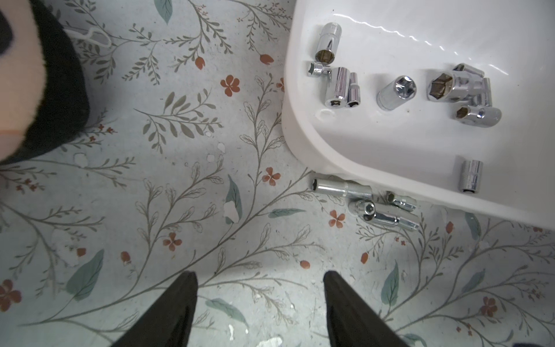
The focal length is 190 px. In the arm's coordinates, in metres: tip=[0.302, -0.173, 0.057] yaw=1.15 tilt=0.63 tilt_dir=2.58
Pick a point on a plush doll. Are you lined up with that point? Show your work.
Plush doll: pixel (43, 93)
Going straight down, the gripper lands at: (257, 254)
Error right in the image ≈ -0.107 m
Error up in the image ≈ 0.086 m
Image right, in the arm's axes = (cos(yaw), sin(yaw)) = (cos(1.15), sin(1.15)) = (0.408, 0.913)
Image up, in the arm's axes = (-sin(yaw), cos(yaw)) = (-0.913, 0.408)
Move = error right × image right + error up × image up = -0.107 × (0.408, 0.913) + 0.086 × (-0.913, 0.408) = (-0.122, -0.063) m
Target = tip + move = (0.302, -0.173) + (-0.122, -0.063) = (0.180, -0.236) m
Distance to move = √((-0.122)² + (-0.063)²) = 0.137 m
Lined up (within 0.02 m)? 0.137 ≥ 0.02, so no
